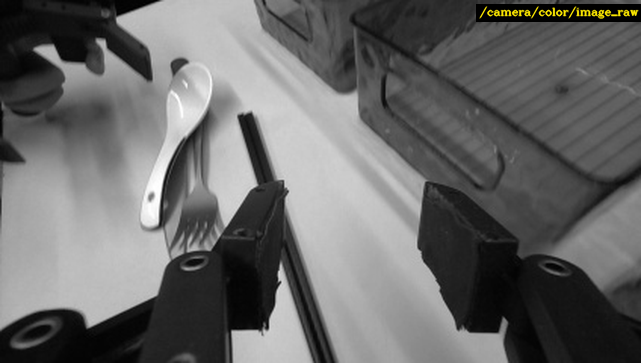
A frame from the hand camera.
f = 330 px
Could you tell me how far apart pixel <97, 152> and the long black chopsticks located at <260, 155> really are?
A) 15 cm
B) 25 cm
A)
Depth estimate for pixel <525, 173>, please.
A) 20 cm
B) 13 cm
B)
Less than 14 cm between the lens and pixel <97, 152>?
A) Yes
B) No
B)
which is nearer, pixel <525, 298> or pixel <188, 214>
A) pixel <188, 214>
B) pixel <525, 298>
B)
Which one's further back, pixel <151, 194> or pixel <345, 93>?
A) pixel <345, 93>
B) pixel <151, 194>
A)
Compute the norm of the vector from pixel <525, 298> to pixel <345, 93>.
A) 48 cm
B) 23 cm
B)
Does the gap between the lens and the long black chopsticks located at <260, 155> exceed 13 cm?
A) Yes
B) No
A)
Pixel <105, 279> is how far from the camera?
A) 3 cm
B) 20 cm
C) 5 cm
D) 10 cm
B)
